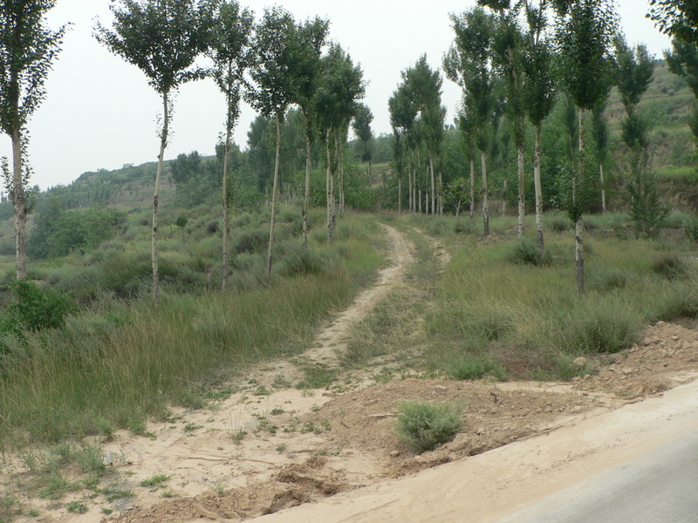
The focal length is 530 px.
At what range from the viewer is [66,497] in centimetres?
452

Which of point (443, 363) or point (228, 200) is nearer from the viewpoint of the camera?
point (443, 363)

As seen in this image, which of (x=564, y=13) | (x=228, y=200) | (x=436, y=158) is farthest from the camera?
(x=436, y=158)

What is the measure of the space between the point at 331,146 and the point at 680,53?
17675 mm

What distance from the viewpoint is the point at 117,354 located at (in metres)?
8.41

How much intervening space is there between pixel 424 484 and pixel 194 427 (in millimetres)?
3117

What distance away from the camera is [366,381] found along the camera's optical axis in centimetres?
812

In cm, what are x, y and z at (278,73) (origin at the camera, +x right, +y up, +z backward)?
(-247, 662, -1855)

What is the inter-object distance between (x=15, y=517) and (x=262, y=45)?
1702cm

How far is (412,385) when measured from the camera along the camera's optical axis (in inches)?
279

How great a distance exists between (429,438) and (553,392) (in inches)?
80.5

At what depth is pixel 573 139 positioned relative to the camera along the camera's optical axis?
38812 mm

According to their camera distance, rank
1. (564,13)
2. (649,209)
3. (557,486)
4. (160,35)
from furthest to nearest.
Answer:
1. (649,209)
2. (160,35)
3. (564,13)
4. (557,486)

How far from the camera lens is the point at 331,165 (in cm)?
2692

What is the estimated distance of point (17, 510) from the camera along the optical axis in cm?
428

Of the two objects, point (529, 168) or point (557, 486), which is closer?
point (557, 486)

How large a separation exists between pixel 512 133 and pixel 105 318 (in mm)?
16503

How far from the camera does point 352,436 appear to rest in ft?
19.4

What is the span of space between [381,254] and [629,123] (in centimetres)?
1893

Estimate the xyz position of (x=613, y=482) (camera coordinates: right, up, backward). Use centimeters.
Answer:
(204, -170, -405)

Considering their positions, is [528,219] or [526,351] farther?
[528,219]

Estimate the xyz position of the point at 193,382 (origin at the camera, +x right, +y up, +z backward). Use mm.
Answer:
(-2397, -1860, -8109)

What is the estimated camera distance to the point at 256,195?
4547cm
